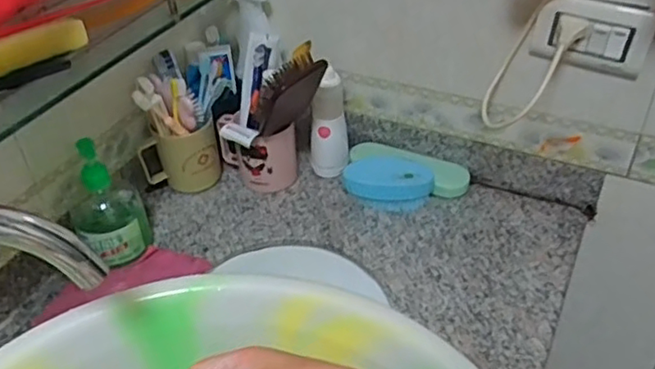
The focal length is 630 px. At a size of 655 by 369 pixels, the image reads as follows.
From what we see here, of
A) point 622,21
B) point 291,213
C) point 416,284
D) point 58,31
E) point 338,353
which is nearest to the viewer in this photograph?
point 338,353

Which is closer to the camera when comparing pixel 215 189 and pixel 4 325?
pixel 4 325

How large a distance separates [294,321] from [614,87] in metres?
0.457

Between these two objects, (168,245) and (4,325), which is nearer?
(4,325)

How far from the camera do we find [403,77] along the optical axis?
33.04 inches

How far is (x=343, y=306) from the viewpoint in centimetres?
50.0

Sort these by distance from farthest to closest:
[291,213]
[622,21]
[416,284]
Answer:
[291,213]
[416,284]
[622,21]

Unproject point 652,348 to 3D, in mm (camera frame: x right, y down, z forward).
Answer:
(475, 239, 928)

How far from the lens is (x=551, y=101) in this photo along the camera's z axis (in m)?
0.759

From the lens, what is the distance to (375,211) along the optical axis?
0.840 m

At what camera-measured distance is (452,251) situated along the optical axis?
0.778m

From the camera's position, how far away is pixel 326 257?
795 millimetres

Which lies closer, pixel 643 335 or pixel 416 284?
pixel 416 284

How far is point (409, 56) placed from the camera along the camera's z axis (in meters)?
0.817

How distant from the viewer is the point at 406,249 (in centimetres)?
78.5

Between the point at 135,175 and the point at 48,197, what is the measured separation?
0.135m

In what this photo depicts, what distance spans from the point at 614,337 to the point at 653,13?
51.4 cm

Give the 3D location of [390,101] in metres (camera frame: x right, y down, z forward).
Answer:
(0.087, -0.115, 0.872)

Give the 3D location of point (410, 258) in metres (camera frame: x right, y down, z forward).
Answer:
(0.101, 0.091, 0.771)

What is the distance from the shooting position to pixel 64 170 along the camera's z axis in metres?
0.749

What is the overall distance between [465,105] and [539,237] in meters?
0.192

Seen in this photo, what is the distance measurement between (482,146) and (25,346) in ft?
1.974

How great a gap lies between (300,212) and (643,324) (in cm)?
52.1
